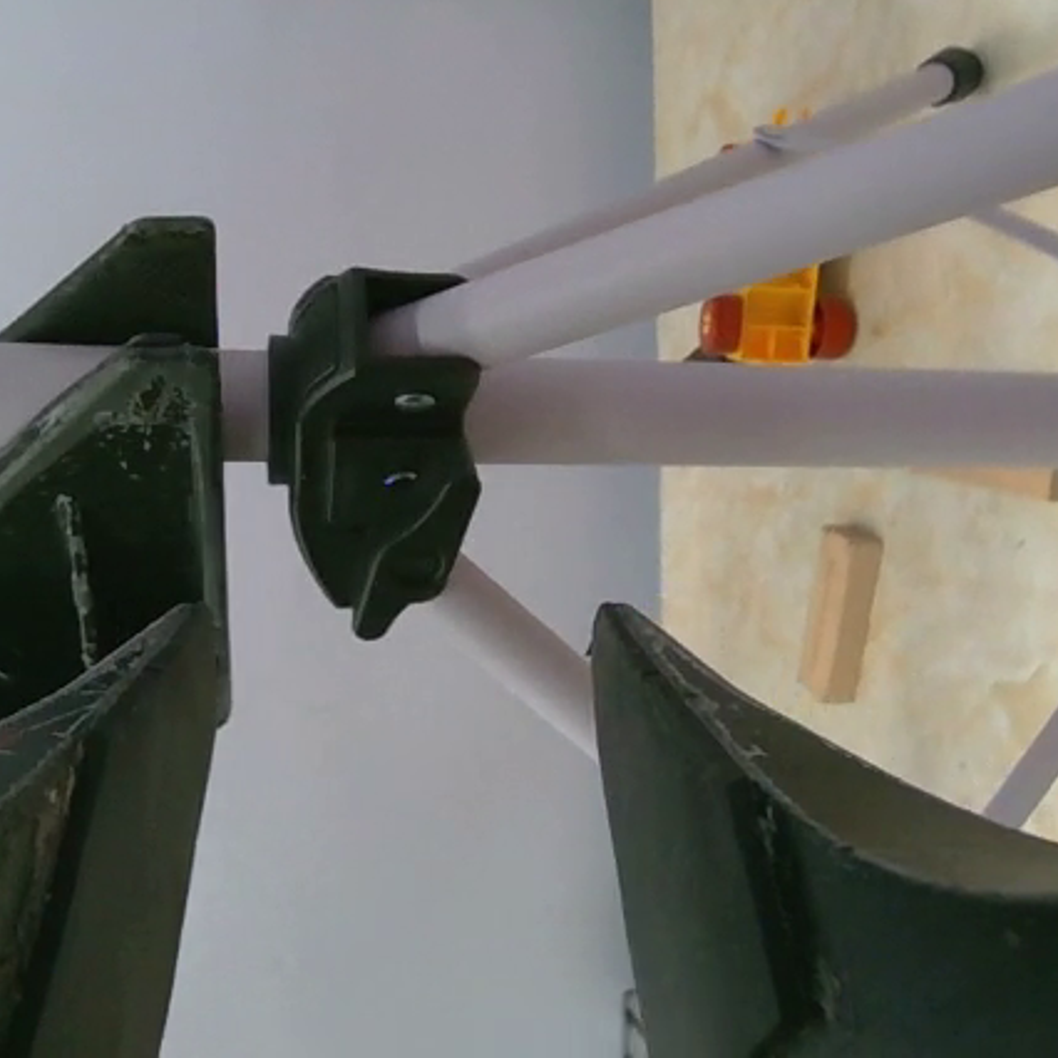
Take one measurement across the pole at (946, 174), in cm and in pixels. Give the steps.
Real size ≈ 1.2 cm
Edge pixels: (928, 121), (961, 214)
Size in the image = sqrt((961 - 928)^2 + (214 - 121)^2) = 99 px
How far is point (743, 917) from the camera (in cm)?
7.9
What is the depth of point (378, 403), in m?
0.159
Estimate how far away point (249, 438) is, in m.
0.172
